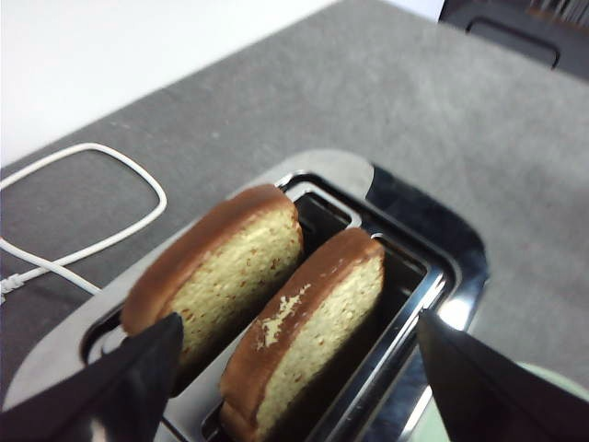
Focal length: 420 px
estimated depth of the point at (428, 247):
24.7 cm
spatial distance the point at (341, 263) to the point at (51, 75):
47.5 cm
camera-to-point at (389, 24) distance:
85.9 cm
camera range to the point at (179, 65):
64.1 cm
